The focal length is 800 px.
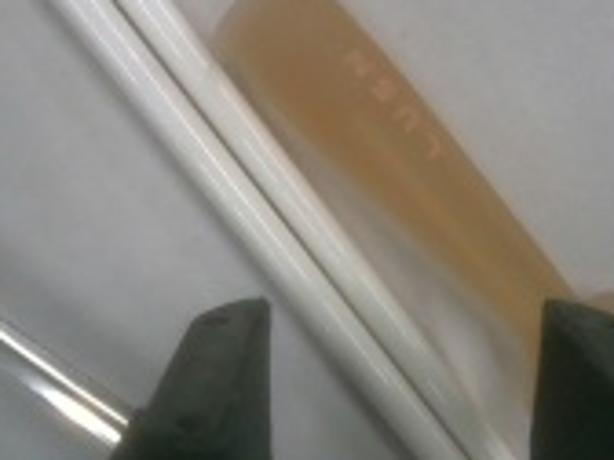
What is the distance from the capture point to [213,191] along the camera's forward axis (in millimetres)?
131

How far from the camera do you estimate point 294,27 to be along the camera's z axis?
0.128 m

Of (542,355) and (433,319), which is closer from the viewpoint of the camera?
(542,355)

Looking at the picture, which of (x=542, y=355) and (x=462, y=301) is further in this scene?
(x=462, y=301)

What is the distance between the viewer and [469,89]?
0.138 m

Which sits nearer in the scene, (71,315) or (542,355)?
(542,355)

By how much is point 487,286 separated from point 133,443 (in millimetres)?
70

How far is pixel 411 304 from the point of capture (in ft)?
0.428

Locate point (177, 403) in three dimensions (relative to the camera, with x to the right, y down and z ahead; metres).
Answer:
(-0.012, 0.017, 0.075)

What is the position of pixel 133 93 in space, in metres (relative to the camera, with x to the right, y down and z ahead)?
(-0.028, -0.022, 0.132)

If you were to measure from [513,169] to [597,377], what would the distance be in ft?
0.205

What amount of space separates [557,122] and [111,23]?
7.7 centimetres

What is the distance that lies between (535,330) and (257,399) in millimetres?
57

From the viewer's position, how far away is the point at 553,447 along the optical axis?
90 millimetres

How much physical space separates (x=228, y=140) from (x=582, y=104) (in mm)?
62

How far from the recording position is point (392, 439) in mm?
126

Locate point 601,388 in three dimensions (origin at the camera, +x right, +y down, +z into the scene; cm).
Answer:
(3.0, 1.6, 7.9)

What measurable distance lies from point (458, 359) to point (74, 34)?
0.082 meters

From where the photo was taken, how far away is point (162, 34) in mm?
134

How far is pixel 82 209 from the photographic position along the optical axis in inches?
5.05

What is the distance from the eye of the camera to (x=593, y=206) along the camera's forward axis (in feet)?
0.448
